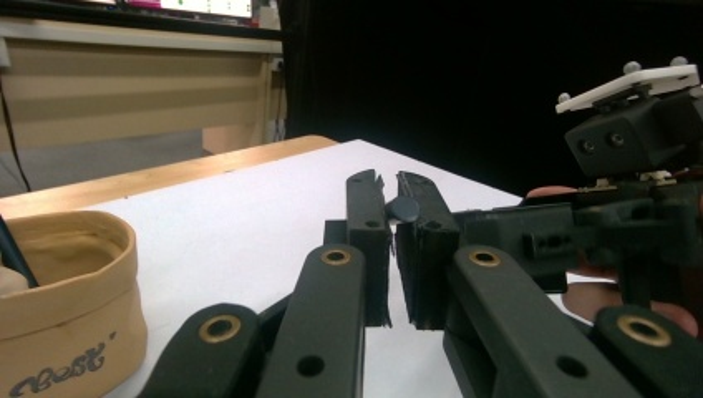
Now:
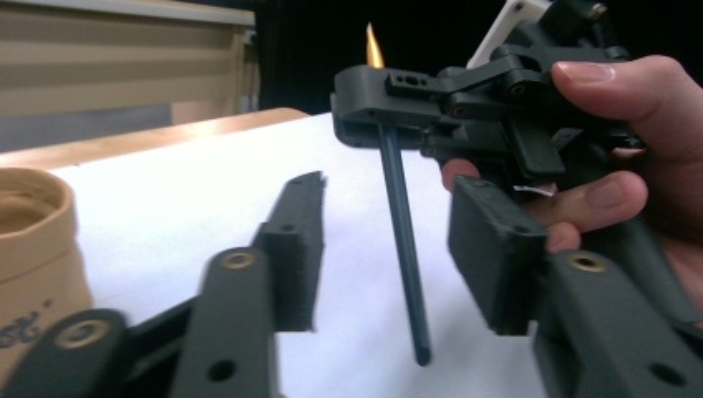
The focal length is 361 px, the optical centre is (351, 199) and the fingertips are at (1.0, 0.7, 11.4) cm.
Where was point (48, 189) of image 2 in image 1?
[113, 230]
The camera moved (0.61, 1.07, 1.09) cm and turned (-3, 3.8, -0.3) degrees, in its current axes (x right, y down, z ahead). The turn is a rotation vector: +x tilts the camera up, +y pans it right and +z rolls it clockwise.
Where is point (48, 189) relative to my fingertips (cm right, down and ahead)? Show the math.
Same point in image 1: (113, 230)
Lens distortion: small
Corrected for the turn = (113, 230) rotated by (3, -3.8, 0.3) degrees = (78, 211)
Parallax in x = 78 − 48 = 30 px
Pixels from centre = 78 − 351 = -273 px
Depth = (focal length × move right − pixels from centre × move ahead) / parallax = (361 × 0.61 − (-273) × 1.09) / 30 = (220.21 − (-297.57)) / 30 = 517.78 / 30 = 17.3 cm
Right of the camera ≈ -14.7 cm
Down from the camera ≈ -0.4 cm
Offset = (right, down, depth) − fingertips = (-14.7, -0.4, 17.3) − (1.0, 0.7, 11.4) = (-15.7, -1.1, 5.9) cm
If I closed now, would that point be between the fingertips? no
